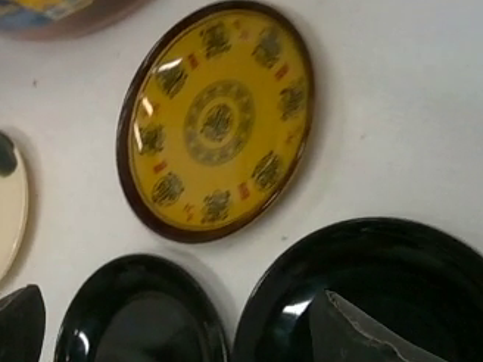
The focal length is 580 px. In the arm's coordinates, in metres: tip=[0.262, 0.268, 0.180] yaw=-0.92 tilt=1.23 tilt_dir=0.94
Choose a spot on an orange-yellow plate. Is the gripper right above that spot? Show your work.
Orange-yellow plate: pixel (218, 111)
Going straight down, the gripper lands at: (403, 339)
Offset right in the image ≈ -0.103 m
Offset up in the image ≈ 0.146 m
Image right, in the arm's axes = (cos(yaw), sin(yaw)) = (cos(-0.92), sin(-0.92)) = (0.606, -0.796)
Image up, in the arm's axes = (-sin(yaw), cos(yaw)) = (0.796, 0.606)
Move = offset right · image right + offset up · image up = -0.103 · (0.606, -0.796) + 0.146 · (0.796, 0.606) = (0.054, 0.170) m
New position = tip + move = (0.262, 0.268) + (0.054, 0.170) = (0.316, 0.438) m
Distance to move = √(0.054² + 0.170²) = 0.178 m
Lined up (within 0.02 m)? 0.178 ≥ 0.02, so no
